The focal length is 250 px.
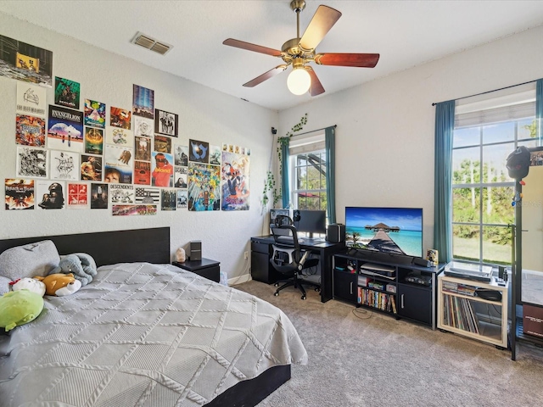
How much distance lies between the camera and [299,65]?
2.16 meters

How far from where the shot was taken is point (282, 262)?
3.47 m

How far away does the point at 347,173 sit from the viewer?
374cm

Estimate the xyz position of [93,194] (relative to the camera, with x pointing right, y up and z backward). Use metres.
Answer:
(-1.88, 0.09, -2.69)

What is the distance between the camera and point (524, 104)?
246 centimetres

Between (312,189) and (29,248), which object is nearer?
(29,248)

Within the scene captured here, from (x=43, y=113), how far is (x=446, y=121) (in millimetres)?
4141

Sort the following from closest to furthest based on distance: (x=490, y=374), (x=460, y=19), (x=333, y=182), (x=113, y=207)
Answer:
(x=490, y=374)
(x=460, y=19)
(x=113, y=207)
(x=333, y=182)

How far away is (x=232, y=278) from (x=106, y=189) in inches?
85.1

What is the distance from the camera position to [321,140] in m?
4.07

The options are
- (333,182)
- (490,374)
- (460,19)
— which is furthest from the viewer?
(333,182)

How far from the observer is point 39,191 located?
2377 millimetres

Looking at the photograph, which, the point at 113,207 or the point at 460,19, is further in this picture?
the point at 113,207

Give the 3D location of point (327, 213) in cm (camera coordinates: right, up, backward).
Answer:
(86, -15, -394)

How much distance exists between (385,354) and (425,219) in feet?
5.47

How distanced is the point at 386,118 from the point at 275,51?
6.48 ft

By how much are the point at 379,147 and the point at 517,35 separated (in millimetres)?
1596

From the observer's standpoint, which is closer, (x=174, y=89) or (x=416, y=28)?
(x=416, y=28)

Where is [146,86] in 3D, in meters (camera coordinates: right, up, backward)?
(-1.51, 1.41, -3.05)

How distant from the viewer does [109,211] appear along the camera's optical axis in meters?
2.79

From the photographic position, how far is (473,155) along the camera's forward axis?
112 inches

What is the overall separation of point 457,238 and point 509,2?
2.22 m

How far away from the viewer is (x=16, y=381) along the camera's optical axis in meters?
1.01
